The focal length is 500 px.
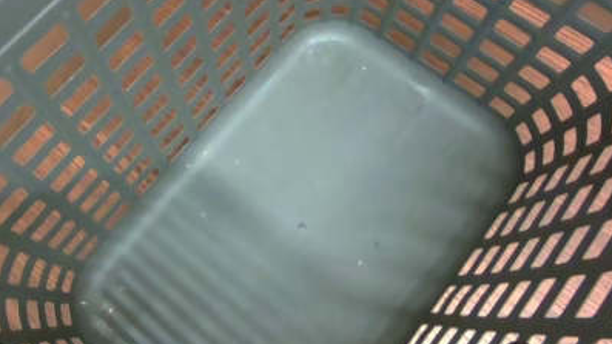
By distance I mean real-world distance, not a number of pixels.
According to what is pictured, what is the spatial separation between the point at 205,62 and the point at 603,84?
10.35 inches

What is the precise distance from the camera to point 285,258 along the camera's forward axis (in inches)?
15.96

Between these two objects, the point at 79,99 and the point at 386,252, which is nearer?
the point at 79,99

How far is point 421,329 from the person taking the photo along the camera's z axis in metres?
0.38

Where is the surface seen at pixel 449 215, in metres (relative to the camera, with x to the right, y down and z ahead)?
(0.116, 0.036, 0.427)

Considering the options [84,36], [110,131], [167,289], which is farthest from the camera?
[167,289]

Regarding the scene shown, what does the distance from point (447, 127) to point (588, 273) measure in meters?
0.22

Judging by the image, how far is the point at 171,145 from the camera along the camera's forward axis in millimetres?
389

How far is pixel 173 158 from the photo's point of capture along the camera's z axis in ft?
1.33

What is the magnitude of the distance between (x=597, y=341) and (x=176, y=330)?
0.28 m

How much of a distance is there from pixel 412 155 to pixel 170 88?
0.704ft

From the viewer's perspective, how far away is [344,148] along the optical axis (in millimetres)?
438

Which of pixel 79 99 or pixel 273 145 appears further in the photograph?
pixel 273 145

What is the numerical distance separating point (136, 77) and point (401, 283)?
25.5 centimetres

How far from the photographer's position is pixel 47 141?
257 mm

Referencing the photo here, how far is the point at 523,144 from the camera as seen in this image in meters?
0.43

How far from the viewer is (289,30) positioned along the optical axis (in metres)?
0.44

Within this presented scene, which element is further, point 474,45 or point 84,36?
point 474,45

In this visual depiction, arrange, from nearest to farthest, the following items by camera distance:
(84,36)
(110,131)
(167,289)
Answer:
(84,36), (110,131), (167,289)

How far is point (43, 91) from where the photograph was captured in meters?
0.23

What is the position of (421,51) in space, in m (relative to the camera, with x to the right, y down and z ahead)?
(0.096, -0.102, 0.442)

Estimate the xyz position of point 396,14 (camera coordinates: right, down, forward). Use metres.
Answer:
(0.073, -0.129, 0.426)

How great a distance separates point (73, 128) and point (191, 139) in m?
0.14
